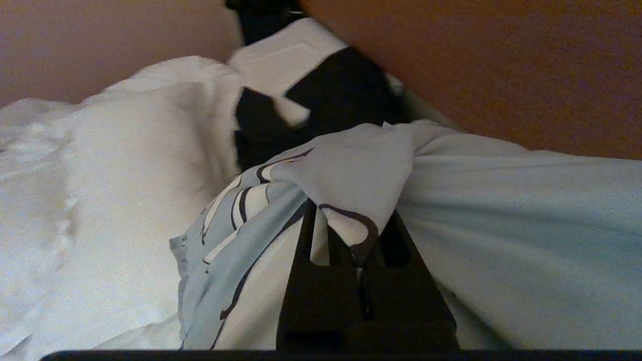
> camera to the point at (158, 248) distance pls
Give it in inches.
About 25.6 inches.
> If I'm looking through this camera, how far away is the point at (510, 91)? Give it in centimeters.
About 47.4 centimeters.
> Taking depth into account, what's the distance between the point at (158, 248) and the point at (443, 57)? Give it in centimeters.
About 65.8 centimeters.
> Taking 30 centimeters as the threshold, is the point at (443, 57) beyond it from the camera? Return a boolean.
True
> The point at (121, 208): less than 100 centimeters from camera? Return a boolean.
True
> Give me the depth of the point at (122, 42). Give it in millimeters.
About 1711 millimeters.
